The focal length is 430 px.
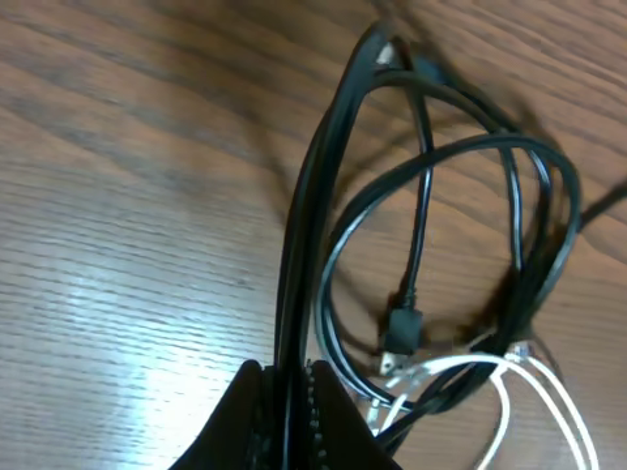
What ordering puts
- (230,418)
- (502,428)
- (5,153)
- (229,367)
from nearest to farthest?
(230,418)
(5,153)
(229,367)
(502,428)

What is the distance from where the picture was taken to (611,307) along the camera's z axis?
23.2cm

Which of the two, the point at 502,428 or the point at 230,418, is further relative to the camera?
the point at 502,428

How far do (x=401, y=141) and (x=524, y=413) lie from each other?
0.17m

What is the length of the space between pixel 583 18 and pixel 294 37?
4.99 inches

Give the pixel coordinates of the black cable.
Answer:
(429, 196)

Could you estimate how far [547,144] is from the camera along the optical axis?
0.19 metres

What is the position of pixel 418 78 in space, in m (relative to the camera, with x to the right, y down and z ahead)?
(0.041, -0.062, 0.170)

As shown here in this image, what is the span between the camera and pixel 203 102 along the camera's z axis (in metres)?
0.15

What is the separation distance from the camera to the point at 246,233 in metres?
0.17

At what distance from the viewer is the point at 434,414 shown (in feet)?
0.71

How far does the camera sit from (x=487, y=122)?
0.601 ft

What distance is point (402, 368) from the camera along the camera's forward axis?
0.20 m

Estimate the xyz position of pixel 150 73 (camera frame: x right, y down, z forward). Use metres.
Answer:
(-0.058, -0.057, 0.147)

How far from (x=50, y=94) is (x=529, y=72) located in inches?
7.47

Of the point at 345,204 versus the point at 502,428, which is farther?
the point at 502,428

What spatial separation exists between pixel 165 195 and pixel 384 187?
0.09m

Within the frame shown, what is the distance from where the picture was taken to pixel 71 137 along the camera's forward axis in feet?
0.48
